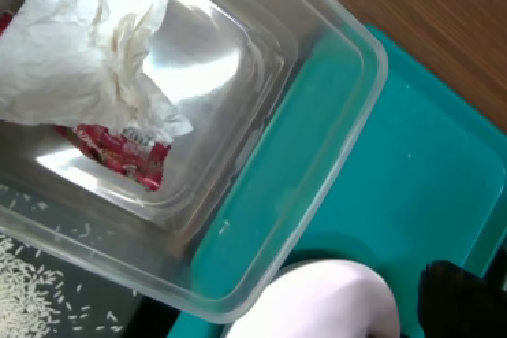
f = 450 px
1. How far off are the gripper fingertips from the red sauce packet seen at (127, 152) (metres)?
Approximately 0.187 metres
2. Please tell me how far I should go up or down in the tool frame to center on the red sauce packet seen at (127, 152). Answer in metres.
0.067 metres down
